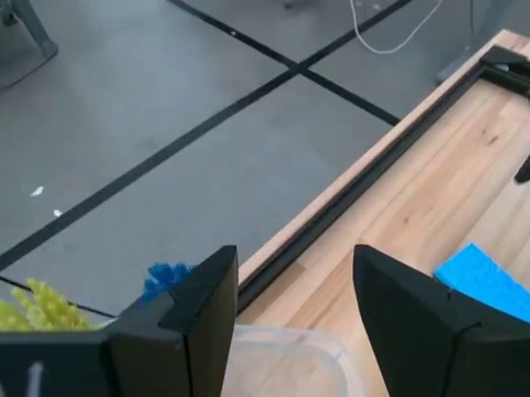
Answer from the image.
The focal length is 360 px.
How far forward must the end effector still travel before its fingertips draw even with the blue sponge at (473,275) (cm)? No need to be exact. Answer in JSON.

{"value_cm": 25}

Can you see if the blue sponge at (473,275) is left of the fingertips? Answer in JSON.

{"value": false}

